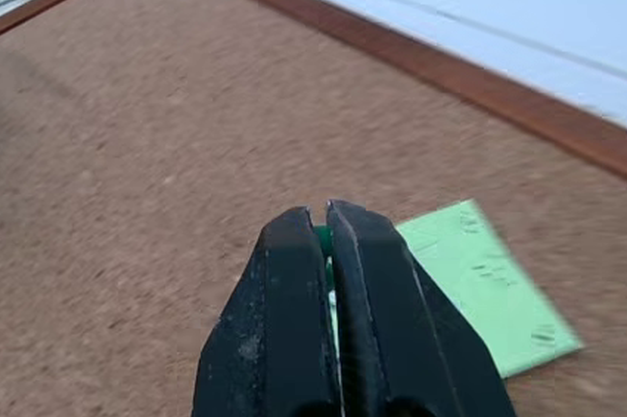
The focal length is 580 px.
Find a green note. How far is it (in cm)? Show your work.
Position in the image: (453, 240)
Edge pixels: (434, 212), (543, 361)
Size in pixels = √((543 - 434)² + (361 - 212)²) = 185 px
True size ≈ 5.1 cm
Depth = focal length · true size / size in pixels = 580 · 5.1 / 185 = 16.0 cm
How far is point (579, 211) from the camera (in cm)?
16.7
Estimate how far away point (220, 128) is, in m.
0.225
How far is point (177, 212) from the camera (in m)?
0.199
